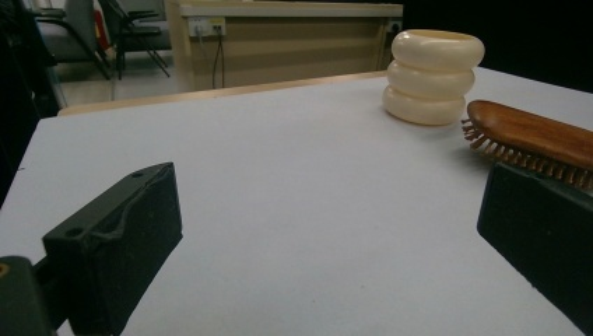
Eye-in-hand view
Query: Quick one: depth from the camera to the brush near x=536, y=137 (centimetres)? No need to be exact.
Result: 24 centimeters
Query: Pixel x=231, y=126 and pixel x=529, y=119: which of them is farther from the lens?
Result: pixel x=231, y=126
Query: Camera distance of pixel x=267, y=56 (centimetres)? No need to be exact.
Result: 162 centimeters
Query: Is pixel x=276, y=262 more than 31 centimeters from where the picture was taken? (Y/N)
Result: N
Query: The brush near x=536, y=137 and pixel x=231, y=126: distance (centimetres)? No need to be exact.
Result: 29 centimeters
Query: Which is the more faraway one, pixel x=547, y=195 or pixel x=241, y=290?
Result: pixel x=241, y=290
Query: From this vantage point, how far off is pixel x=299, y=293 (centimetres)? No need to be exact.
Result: 17 centimeters
